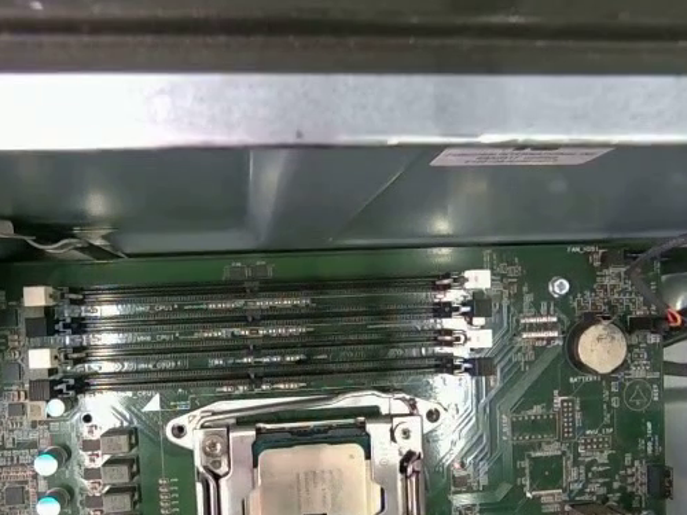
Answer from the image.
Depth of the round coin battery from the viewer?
Roughly 8.1 inches
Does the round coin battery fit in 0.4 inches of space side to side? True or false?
False
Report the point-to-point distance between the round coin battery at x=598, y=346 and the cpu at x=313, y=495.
Roughly 4.8 inches
